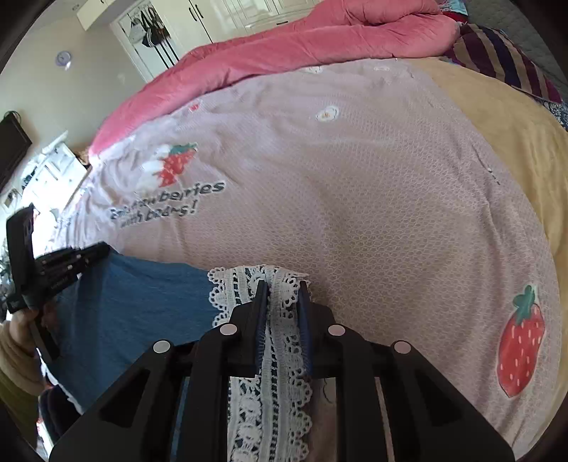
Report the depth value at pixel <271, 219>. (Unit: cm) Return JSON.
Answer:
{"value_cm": 18.7}
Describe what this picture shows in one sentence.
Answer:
Black grippers are handling a dark blue garment with white lacy trim on a bed covered with a pale pink strawberry-print sheet, with a hand visible at the left edge.
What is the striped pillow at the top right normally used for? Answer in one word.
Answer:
Sleeping
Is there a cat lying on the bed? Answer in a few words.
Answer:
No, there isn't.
